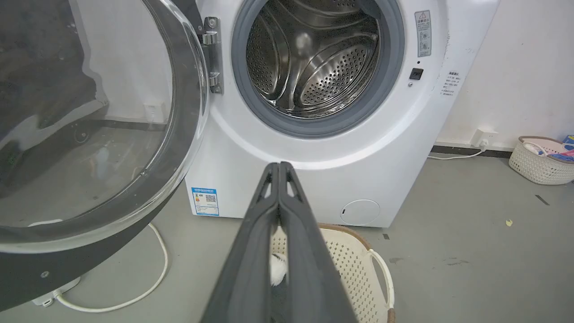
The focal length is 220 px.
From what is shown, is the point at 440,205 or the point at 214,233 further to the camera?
the point at 440,205

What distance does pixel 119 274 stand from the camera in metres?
0.523

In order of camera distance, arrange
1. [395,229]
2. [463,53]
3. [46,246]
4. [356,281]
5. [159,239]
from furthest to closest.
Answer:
1. [395,229]
2. [159,239]
3. [356,281]
4. [463,53]
5. [46,246]

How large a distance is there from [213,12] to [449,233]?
0.913 metres

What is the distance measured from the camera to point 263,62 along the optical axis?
78.9cm

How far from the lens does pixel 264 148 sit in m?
0.541

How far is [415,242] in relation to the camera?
680 millimetres

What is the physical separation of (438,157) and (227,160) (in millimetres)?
1103

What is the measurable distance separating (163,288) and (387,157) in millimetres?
618

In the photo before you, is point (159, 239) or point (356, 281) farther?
point (159, 239)

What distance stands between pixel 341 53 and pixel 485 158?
1.049 meters

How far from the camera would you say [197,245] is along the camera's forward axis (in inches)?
23.87

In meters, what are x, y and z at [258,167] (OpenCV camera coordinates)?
(-0.068, 0.029, 0.551)

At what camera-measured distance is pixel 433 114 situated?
1.525ft

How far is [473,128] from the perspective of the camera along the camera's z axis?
108.3cm

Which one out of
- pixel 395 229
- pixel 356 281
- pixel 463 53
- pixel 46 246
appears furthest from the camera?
pixel 395 229

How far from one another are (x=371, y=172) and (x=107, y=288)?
0.693 m

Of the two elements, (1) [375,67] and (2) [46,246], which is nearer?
(2) [46,246]

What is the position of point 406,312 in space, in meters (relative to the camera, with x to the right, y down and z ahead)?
(0.288, 0.372, 0.508)

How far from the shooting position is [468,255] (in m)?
0.650

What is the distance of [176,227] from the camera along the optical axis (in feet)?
2.140

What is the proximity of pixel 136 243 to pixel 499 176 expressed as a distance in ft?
4.976

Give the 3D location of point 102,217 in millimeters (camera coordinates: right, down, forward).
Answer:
(-213, 71, 248)
